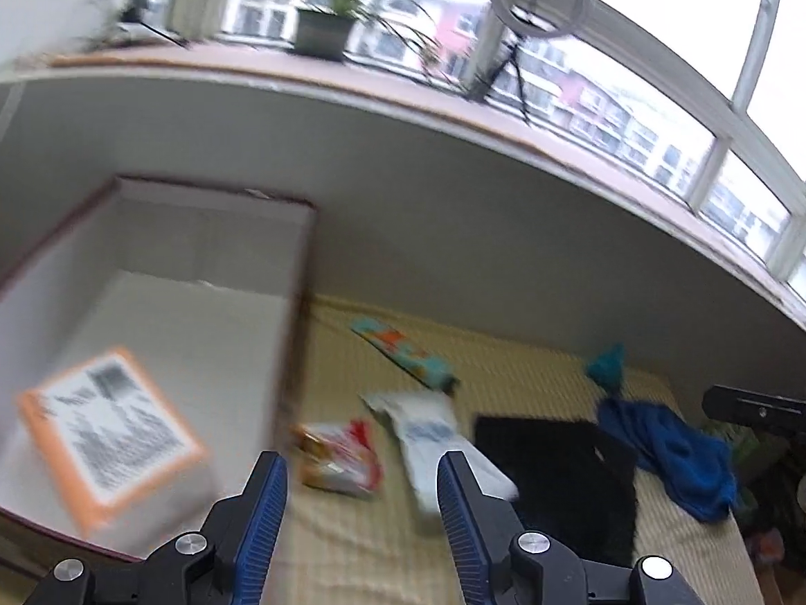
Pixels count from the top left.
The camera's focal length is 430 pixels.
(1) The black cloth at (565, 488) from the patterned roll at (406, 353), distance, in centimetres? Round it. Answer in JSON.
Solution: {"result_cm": 18}
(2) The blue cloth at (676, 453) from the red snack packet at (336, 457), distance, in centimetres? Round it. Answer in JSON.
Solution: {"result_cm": 36}
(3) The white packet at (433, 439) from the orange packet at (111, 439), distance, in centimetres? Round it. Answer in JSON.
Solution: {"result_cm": 21}
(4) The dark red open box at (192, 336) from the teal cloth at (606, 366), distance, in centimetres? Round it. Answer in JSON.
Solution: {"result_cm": 43}
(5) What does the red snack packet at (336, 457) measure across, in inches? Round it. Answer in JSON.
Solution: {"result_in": 2}
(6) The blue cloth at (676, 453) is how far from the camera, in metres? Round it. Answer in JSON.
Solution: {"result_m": 0.35}
